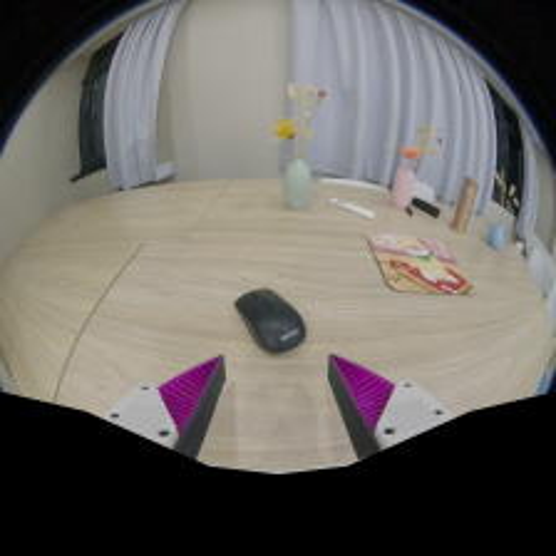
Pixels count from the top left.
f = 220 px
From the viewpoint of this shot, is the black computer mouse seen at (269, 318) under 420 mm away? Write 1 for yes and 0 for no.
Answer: 1
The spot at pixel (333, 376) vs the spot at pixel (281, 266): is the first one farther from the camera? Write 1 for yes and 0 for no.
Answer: 0
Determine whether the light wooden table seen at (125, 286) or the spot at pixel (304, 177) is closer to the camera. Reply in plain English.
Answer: Comparing the light wooden table seen at (125, 286) with the spot at pixel (304, 177), the nearer to the camera is the light wooden table seen at (125, 286).
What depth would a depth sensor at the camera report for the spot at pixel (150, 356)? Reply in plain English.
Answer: Along the camera's viewing axis, the spot at pixel (150, 356) is 225 mm out.
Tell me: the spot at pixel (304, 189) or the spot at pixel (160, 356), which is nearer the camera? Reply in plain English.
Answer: From the camera's viewpoint, the closer of the spot at pixel (304, 189) and the spot at pixel (160, 356) is the spot at pixel (160, 356).
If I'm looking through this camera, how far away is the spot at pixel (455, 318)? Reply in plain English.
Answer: The spot at pixel (455, 318) has a depth from the camera of 277 mm.
